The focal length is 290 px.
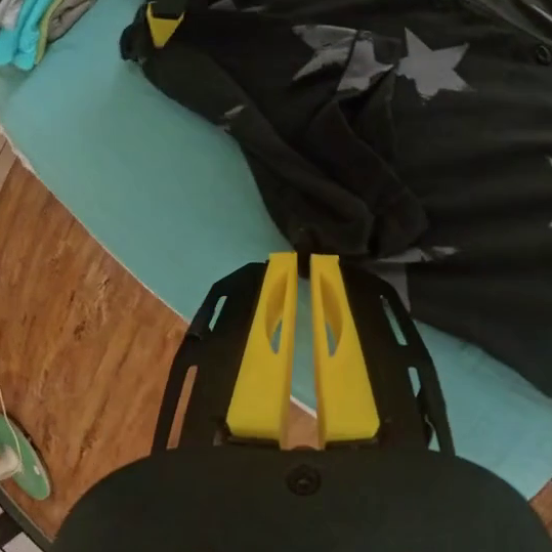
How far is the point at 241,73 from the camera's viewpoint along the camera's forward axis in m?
0.20

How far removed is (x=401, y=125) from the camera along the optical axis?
7.16 inches

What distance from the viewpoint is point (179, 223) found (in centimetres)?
20.9

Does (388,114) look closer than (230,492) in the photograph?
No

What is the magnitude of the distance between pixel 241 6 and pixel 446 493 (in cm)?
34.1

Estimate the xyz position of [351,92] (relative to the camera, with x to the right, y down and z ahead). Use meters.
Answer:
(0.053, -0.136, 0.181)

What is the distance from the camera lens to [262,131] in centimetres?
18.9

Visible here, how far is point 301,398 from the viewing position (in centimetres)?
19.3

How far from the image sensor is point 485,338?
0.16 meters

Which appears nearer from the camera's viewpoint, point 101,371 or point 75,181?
point 75,181

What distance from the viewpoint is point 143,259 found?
0.709 ft

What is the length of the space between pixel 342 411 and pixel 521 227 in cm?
19.6

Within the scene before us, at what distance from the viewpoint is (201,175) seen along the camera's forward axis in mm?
207

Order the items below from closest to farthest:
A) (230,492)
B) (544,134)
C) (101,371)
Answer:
(230,492)
(544,134)
(101,371)

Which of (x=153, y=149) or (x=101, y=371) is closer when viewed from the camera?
(x=153, y=149)

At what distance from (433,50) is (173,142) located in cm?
23.8

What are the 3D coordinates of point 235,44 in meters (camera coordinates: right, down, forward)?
(-0.042, -0.200, 0.202)

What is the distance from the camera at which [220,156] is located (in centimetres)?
20.5

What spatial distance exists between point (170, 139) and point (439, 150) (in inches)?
8.33

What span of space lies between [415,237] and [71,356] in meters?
1.15

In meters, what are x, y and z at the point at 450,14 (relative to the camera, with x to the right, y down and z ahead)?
(0.155, -0.244, 0.164)

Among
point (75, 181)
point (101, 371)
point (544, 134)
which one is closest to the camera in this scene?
point (544, 134)
